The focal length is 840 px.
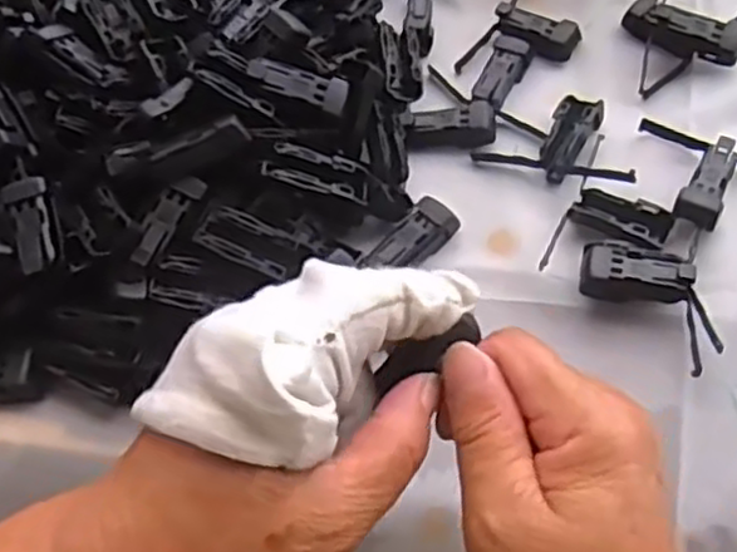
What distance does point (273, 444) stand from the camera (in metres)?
0.222

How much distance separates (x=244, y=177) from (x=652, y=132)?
0.201 metres

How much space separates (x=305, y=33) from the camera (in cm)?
40.2

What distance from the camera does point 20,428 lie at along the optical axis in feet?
1.304

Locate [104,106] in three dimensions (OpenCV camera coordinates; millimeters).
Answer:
(-123, -81, 410)

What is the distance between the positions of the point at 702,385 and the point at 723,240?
0.241 feet

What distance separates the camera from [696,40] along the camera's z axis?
1.357 ft

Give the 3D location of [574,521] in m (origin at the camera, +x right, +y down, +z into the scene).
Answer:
(0.057, 0.068, 0.233)

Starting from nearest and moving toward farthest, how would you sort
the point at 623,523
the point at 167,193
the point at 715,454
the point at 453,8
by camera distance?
the point at 623,523 < the point at 715,454 < the point at 167,193 < the point at 453,8

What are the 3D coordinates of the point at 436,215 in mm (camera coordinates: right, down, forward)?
(33, -29, 398)

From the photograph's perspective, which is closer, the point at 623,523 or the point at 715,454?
the point at 623,523

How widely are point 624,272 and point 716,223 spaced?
0.061 metres

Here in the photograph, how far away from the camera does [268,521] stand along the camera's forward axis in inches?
9.05

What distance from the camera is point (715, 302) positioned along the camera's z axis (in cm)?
35.6

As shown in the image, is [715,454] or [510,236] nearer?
[715,454]

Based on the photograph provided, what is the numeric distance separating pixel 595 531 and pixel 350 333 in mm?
87

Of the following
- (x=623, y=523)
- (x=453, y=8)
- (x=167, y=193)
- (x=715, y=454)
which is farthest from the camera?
(x=453, y=8)

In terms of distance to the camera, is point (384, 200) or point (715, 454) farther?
point (384, 200)

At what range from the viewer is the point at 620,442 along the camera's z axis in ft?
0.780

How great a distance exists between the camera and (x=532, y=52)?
17.44 inches

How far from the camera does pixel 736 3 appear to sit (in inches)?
17.37

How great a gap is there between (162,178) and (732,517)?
277 mm

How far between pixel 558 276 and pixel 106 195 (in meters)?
0.205
